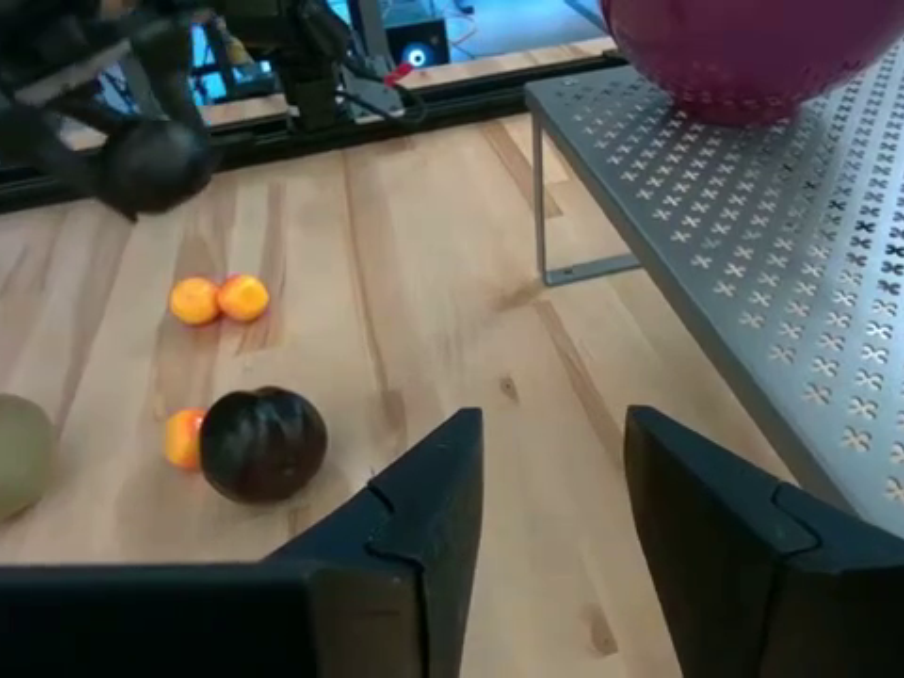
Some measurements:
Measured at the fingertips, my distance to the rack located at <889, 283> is 14.9 cm.
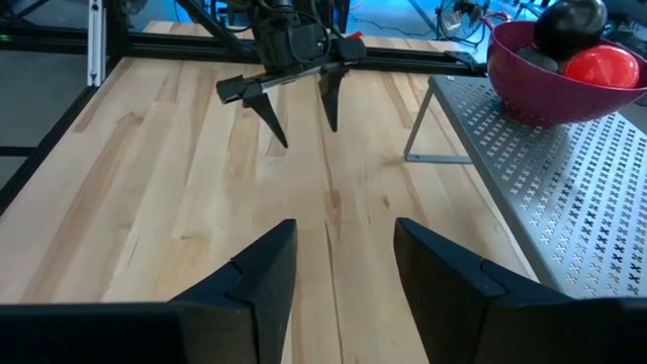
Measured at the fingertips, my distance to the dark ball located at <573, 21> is 35.5 cm.
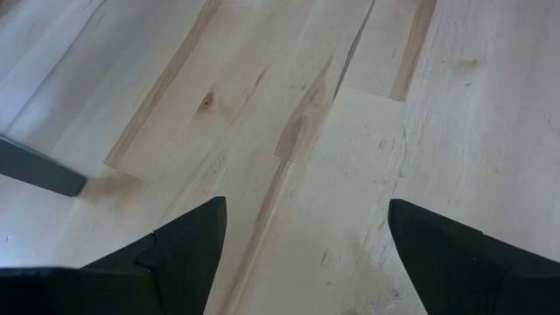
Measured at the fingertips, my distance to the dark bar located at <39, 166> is 15.2 cm.
